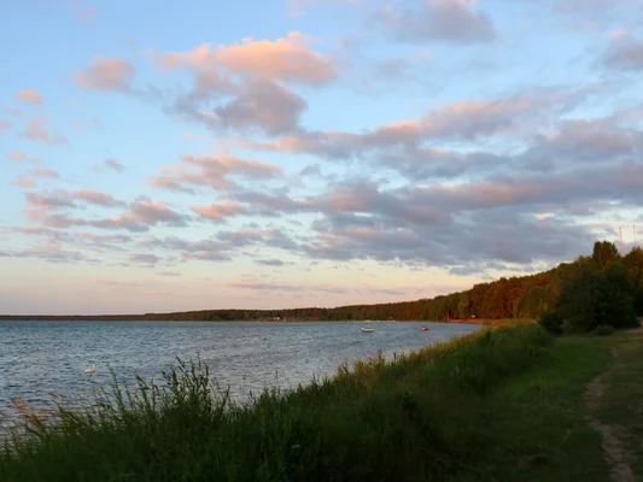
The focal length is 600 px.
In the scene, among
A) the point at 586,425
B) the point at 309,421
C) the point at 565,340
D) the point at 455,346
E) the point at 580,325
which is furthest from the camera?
the point at 580,325

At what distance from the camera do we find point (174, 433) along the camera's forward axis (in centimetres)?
672

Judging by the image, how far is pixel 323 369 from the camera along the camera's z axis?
97.5 ft

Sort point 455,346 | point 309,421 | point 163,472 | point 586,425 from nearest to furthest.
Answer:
point 163,472
point 309,421
point 586,425
point 455,346

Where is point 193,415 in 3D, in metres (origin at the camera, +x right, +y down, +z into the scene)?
(-1.59, 2.17, 7.46)

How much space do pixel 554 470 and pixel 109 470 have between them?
6.08m

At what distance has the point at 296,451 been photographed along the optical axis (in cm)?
662

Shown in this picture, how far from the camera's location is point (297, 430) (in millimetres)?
6981

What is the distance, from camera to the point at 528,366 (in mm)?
20186

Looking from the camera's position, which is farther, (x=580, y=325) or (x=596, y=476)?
(x=580, y=325)

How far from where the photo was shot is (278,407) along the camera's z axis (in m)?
8.30

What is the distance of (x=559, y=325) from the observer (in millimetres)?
45613

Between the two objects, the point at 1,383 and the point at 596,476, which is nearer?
the point at 596,476

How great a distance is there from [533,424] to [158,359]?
1217 inches

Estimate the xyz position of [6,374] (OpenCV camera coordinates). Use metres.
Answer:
(-16.43, 6.96, 31.14)

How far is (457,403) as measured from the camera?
12.0m

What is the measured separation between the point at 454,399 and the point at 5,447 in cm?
841

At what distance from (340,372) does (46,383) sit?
55.3ft

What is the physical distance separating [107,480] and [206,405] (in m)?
2.35

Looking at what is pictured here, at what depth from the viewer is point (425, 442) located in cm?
887

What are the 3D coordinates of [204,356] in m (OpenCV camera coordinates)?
(-7.86, 7.75, 40.27)

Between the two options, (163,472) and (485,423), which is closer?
(163,472)

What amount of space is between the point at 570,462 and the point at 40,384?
23.6m
